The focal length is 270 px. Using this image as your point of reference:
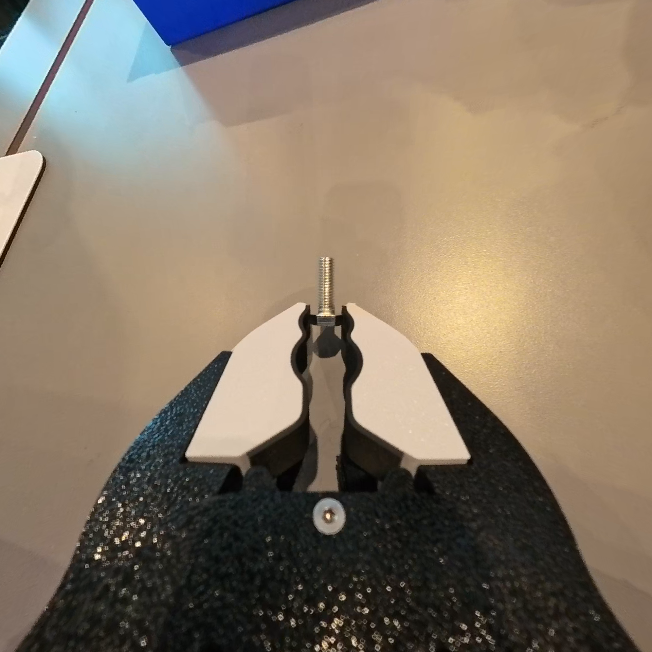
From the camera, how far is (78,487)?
16.1 centimetres

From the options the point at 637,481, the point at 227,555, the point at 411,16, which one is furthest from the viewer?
the point at 411,16

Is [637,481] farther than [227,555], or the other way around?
[637,481]

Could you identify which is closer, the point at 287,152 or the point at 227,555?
the point at 227,555

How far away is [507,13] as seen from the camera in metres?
0.18

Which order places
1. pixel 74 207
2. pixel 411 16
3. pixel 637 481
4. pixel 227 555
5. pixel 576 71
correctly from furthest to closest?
pixel 74 207
pixel 411 16
pixel 576 71
pixel 637 481
pixel 227 555

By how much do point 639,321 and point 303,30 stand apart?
0.32 m

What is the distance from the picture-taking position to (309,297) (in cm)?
15.9

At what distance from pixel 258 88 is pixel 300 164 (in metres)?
0.10

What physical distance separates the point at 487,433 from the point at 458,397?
0.040 feet

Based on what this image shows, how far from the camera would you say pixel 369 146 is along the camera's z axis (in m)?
0.18

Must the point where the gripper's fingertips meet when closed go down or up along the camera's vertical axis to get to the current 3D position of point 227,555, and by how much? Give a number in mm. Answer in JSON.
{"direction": "down", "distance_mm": 46}

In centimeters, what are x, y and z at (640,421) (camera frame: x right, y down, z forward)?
(12.2, 3.7, 10.6)

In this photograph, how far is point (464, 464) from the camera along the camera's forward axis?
6.3 cm

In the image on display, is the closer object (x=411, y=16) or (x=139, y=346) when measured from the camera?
(x=139, y=346)

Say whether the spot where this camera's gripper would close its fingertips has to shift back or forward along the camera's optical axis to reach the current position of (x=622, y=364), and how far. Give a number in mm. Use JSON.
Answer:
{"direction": "back", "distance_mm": 32}

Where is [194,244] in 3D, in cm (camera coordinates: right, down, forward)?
(-9.3, -5.8, 19.4)

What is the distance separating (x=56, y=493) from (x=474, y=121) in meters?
0.33

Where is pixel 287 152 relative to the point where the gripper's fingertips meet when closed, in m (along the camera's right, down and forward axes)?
(-0.028, -0.115, 0.052)

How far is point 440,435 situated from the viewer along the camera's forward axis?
0.223 feet

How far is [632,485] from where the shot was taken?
0.332 ft

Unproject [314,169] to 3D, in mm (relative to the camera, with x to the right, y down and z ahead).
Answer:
(-8, -106, 185)

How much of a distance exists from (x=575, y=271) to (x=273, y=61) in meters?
0.28

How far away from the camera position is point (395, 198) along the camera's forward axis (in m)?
0.16

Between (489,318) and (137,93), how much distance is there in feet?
1.24

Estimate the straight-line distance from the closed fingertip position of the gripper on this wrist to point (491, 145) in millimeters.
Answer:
134

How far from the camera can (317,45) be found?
22.2 cm
